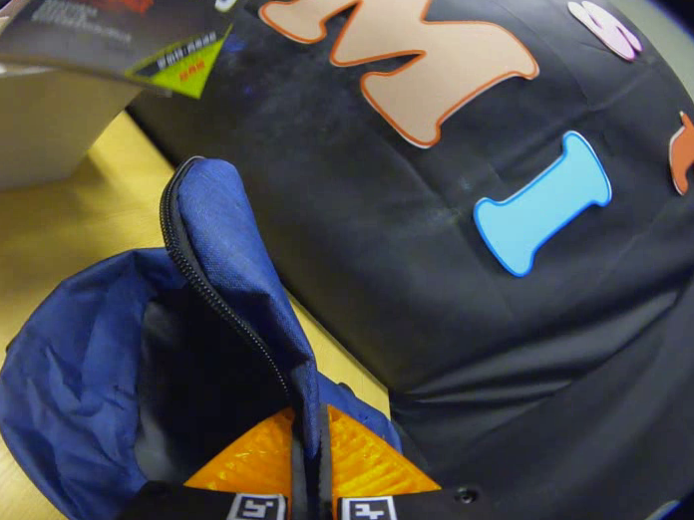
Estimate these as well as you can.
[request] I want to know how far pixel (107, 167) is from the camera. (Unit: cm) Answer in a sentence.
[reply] That's 33.5 cm.
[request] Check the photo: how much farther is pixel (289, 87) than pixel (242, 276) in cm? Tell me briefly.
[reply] Looks like 32.4 cm.
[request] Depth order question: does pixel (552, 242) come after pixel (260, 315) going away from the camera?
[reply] Yes
